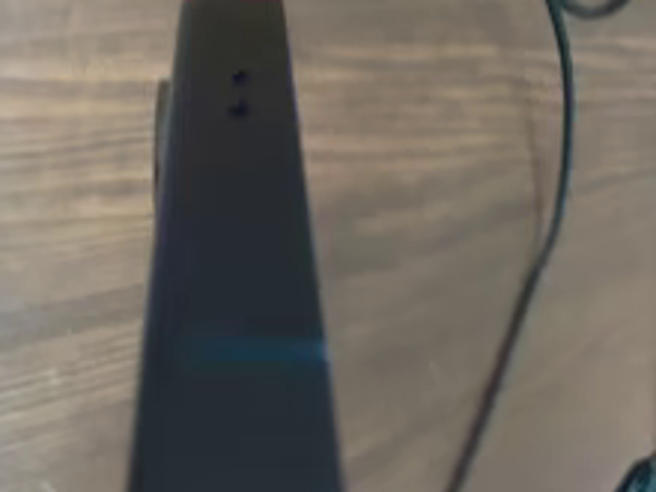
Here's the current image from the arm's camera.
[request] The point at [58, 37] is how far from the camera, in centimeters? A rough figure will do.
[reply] Estimated at 27 cm.
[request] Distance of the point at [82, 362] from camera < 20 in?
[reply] yes
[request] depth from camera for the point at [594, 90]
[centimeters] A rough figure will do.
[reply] Somewhere near 50 cm.
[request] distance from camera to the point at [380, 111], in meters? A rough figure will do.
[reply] I'd estimate 0.38 m.
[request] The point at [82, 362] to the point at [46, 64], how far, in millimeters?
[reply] It's about 93 mm.
